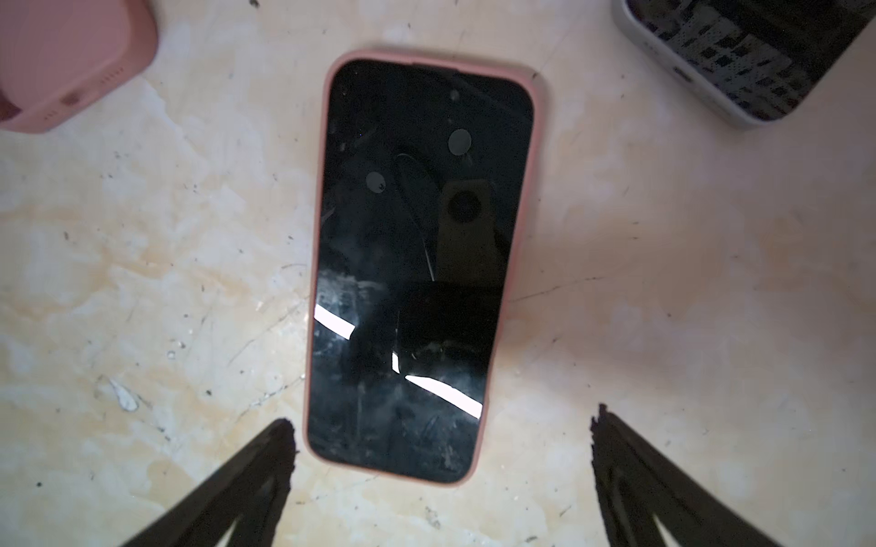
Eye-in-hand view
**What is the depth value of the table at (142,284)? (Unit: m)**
0.131 m

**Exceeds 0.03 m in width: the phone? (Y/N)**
Y

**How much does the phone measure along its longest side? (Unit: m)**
0.160 m

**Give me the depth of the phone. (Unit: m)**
0.116 m

